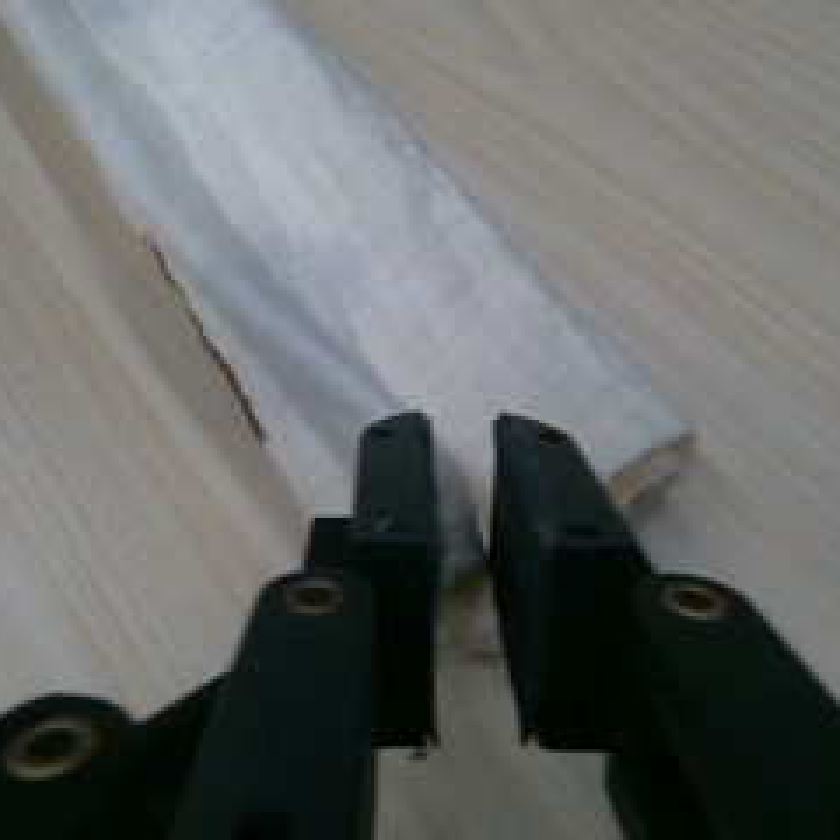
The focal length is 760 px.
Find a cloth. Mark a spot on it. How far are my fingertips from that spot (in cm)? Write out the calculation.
Where the fingertips would meet: pixel (444, 464), depth ≈ 11.2 cm
Cloth: pixel (344, 229), depth ≈ 15.6 cm
Forward = object depth − fingertip depth = 15.6 − 11.2 = 4.4 cm
Right of the fingertips ≈ -1.7 cm
Down from the fingertips ≈ -4.6 cm
Straight-line distance = √(forward² + right² + down²) = √(4.4² + (-1.7)² + (-4.6)²) = 6.6 cm
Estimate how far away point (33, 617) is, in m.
0.14
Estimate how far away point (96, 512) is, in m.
0.15
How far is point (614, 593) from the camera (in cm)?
7.1
